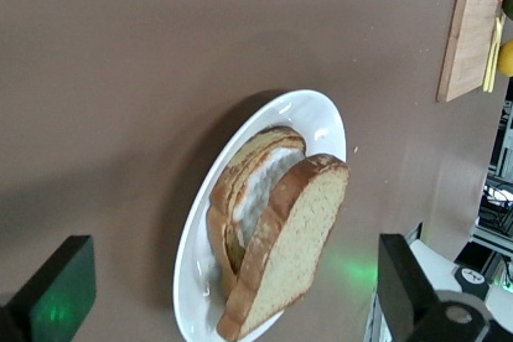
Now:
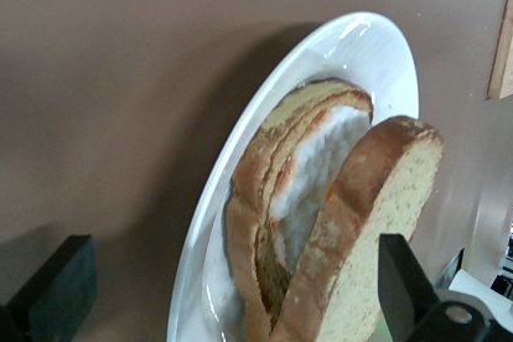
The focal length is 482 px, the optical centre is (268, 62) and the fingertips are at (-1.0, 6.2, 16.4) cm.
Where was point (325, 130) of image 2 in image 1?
[267, 165]
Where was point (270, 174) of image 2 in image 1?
[232, 194]
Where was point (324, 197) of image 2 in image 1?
[266, 206]
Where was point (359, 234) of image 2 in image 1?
[281, 230]
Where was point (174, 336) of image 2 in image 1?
[177, 289]
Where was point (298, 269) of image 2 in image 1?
[247, 250]
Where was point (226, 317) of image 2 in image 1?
[210, 277]
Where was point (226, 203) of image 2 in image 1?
[207, 211]
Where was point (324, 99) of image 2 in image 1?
[267, 145]
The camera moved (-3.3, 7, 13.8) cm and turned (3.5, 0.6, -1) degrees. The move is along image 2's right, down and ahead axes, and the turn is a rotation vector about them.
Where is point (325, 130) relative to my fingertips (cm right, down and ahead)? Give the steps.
Match in image 1: (267, 165)
Lens distortion: small
Without the rotation = (267, 165) rotated by (-3.5, -0.6, 1) degrees = (260, 196)
Shift in y = 196 − 130 = 66 px
Pixels from centre = 196 − 62 = 134 px
Depth = (focal length × move down − pixels from centre × move ahead) / shift = (482 × 7 − 134 × 13.8) / 66 = (3374 − 1849.2) / 66 = 1524.8 / 66 = 23.1 cm
Right of the camera = (x − centre x) × depth / focal length = (325 − 268) × 23.1 / 482 = 2.7 cm
Down from the camera = (y − centre y) × depth / focal length = (130 − 62) × 23.1 / 482 = 3.3 cm
Offset = (right, down, depth) − fingertips = (2.7, 3.3, 23.1) − (-1.0, 6.2, 16.4) = (3.7, -2.9, 6.7) cm
Would closing now pinch that exact spot? no
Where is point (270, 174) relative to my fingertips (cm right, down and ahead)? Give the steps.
Match in image 1: (232, 194)
Lens distortion: small
Without the rotation = (232, 194) rotated by (-3.5, -0.6, 1) degrees = (224, 226)
Shift in y = 226 − 174 = 52 px
Pixels from centre = 226 − 62 = 164 px
Depth = (focal length × move down − pixels from centre × move ahead) / shift = (482 × 7 − 164 × 13.8) / 52 = (3374 − 2263.2) / 52 = 1110.8 / 52 = 21.4 cm
Right of the camera = (x − centre x) × depth / focal length = (270 − 268) × 21.4 / 482 = 0.1 cm
Down from the camera = (y − centre y) × depth / focal length = (174 − 62) × 21.4 / 482 = 5.0 cm
Offset = (right, down, depth) − fingertips = (0.1, 5.0, 21.4) − (-1.0, 6.2, 16.4) = (1.1, -1.2, 5.0) cm
Would closing now pinch that exact spot? no
